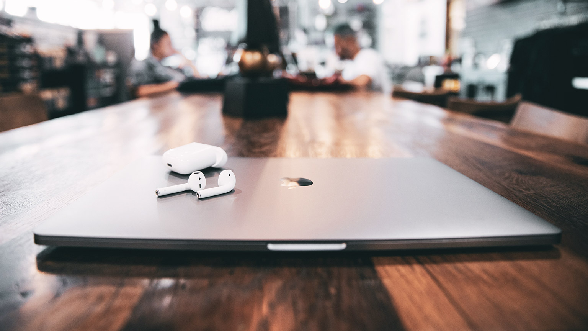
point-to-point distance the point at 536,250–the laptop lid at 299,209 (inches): 5
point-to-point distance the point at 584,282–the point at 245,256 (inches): 7
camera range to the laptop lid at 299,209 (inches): 10
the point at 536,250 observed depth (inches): 9
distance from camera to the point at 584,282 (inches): 8
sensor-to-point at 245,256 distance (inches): 9
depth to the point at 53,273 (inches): 9
